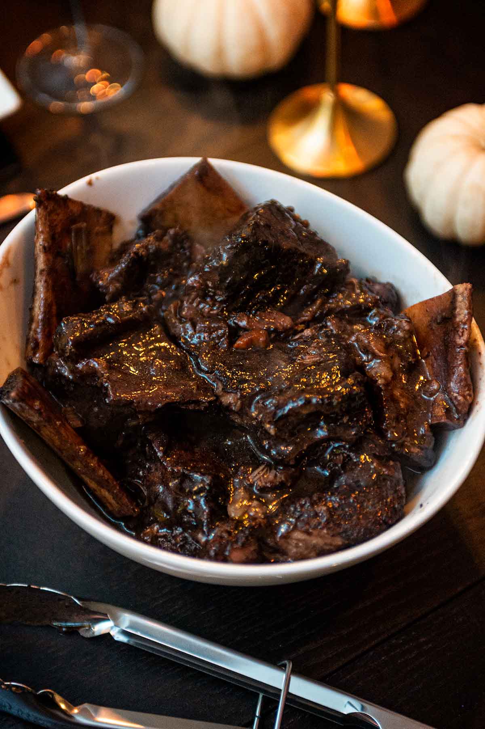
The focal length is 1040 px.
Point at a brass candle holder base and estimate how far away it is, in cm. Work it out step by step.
Position in the image: (332, 130)
Edge pixels: (268, 132), (396, 127)
Span in pixels = sqrt((396 - 268)^2 + (132 - 127)^2) = 128 px
True span: about 8.5 cm
Distance from the camera = focal length * true span / span in pixels = 1040 * 8.5 / 128 = 69.1 cm
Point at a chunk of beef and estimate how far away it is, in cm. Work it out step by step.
Position in the image: (282, 385)
Edge pixels: (171, 332), (369, 422)
Span in pixels = sqrt((369 - 171)^2 + (422 - 332)^2) = 217 px
True span: about 10.1 cm
Distance from the camera = focal length * true span / span in pixels = 1040 * 10.1 / 217 = 48.4 cm
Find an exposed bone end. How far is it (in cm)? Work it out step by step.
Position in the image: (63, 265)
Edge pixels: (40, 363), (78, 201)
Span in pixels = sqrt((78 - 40)^2 + (363 - 201)^2) = 166 px
True span: about 8.3 cm
Distance from the camera = focal length * true span / span in pixels = 1040 * 8.3 / 166 = 52.0 cm
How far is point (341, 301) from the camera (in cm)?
52.9
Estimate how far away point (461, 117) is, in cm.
63.7
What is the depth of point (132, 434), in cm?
49.7
